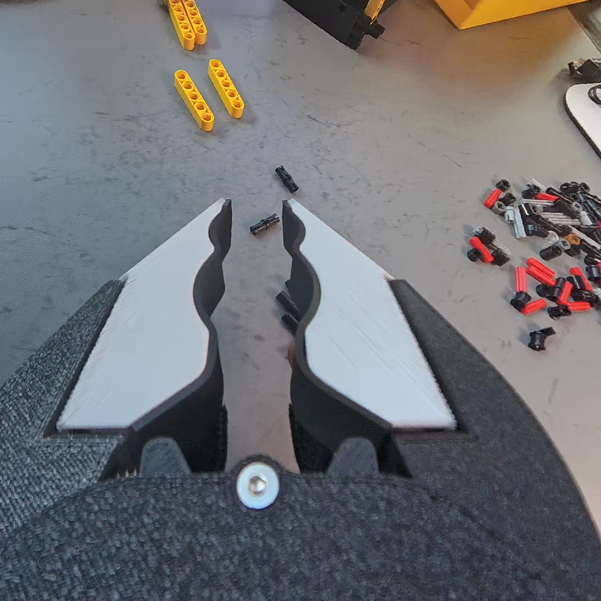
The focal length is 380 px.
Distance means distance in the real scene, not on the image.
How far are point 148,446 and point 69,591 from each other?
19 mm

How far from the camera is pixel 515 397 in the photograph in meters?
0.076

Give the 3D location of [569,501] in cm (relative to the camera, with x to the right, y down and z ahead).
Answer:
(3.7, 2.7, 6.4)

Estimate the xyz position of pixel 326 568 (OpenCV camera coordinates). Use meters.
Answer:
(0.002, 0.030, 0.051)

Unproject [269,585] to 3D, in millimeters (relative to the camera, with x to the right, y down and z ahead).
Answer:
(-4, 31, 49)

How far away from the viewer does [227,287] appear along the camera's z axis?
175 millimetres

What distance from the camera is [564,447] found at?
20.8 cm

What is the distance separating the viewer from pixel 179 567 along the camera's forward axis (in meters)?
0.049

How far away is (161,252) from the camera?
10.0cm

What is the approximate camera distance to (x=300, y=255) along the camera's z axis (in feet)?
0.338

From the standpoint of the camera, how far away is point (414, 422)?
0.070 m

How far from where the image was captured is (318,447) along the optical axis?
16.9cm

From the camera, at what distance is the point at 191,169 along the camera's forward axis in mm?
185
